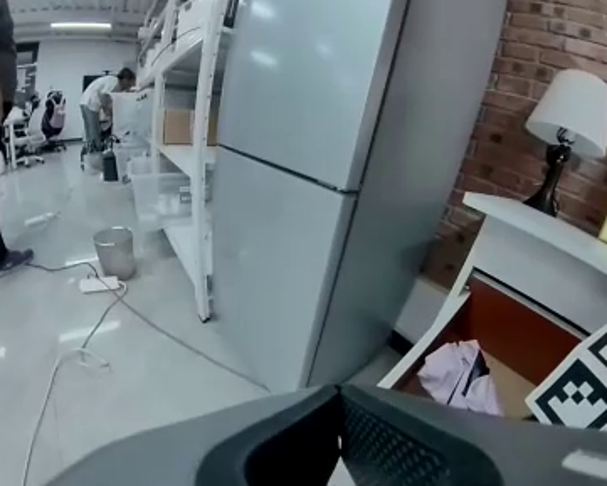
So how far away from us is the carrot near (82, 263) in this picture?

This photo doesn't show any carrot.

Could you check if the point at (432, 199) is closer to the camera than 1 metre?

Yep

From where the camera sits, does the point at (453, 365) lie nearer than the point at (394, 74)?

Yep

